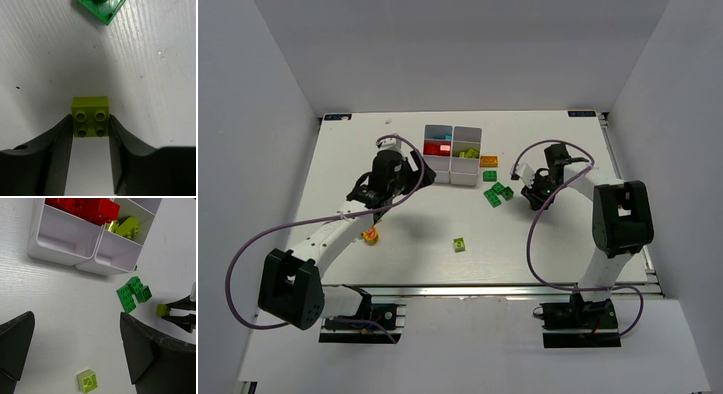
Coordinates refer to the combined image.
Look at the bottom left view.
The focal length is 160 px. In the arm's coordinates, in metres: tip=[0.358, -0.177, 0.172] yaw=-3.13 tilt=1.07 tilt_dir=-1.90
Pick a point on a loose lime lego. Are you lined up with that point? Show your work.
Loose lime lego: pixel (87, 381)
Spot straight below the gripper: (33, 313)
Error right in the image ≈ 0.105 m
Error up in the image ≈ -0.134 m
Image right, in the arm's axes = (cos(yaw), sin(yaw)) = (cos(-3.13), sin(-3.13)) = (-1.000, -0.012)
Image up, in the arm's axes = (-sin(yaw), cos(yaw)) = (0.012, -1.000)
Move = error right · image right + error up · image up = 0.105 · (-1.000, -0.012) + (-0.134) · (0.012, -1.000) = (-0.107, 0.133) m
Target = tip + move = (0.358, -0.177) + (-0.107, 0.133) = (0.251, -0.044) m
Distance to move = √((-0.107)² + 0.133²) = 0.171 m
Lined up (within 0.02 m)? 0.171 ≥ 0.02, so no
